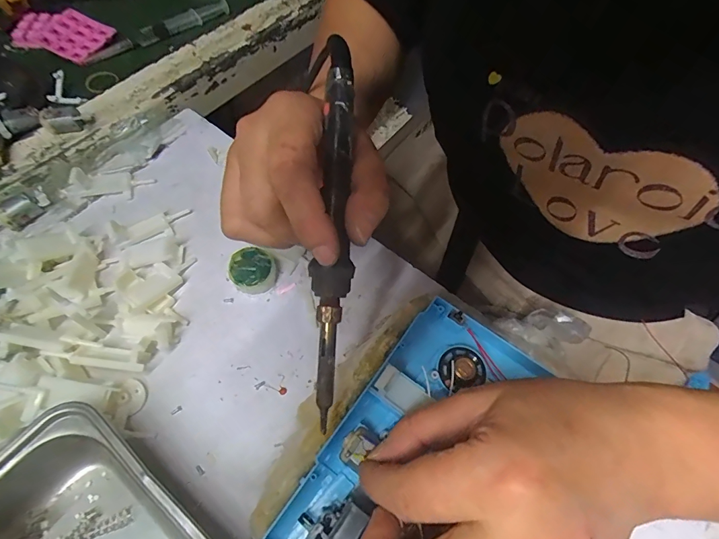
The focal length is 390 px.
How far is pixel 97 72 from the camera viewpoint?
1.300 ft

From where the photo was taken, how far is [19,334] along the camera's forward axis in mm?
244

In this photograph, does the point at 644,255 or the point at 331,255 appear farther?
the point at 644,255

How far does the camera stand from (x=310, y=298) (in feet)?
0.953

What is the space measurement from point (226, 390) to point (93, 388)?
0.076 meters

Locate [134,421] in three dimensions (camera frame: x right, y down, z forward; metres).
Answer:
(-0.143, 0.096, 0.246)

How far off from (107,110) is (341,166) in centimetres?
28.8

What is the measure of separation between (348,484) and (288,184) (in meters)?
0.160

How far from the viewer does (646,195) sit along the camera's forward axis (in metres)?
0.190

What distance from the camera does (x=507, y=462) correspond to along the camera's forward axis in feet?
0.440

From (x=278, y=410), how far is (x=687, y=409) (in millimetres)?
216

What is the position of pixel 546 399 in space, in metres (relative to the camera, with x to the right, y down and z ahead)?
(0.077, 0.054, 0.161)

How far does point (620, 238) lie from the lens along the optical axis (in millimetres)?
222

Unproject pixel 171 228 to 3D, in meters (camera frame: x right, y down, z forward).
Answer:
(-0.151, -0.033, 0.312)

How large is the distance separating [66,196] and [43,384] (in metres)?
0.175

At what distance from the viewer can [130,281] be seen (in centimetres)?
28.3

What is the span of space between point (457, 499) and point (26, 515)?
0.239 m

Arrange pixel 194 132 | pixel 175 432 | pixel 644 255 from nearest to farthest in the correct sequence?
pixel 644 255, pixel 175 432, pixel 194 132

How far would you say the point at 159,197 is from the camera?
1.081ft

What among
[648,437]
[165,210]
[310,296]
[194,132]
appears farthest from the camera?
[194,132]

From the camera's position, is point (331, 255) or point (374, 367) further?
point (374, 367)

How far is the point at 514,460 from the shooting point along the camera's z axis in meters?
0.134

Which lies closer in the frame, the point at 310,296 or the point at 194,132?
the point at 310,296
